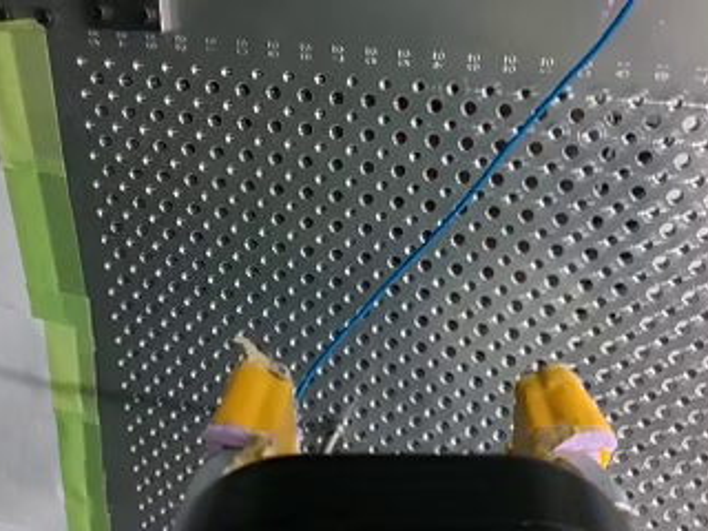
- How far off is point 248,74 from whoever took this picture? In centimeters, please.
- 41.3cm
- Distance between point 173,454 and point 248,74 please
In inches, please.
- 12.2in
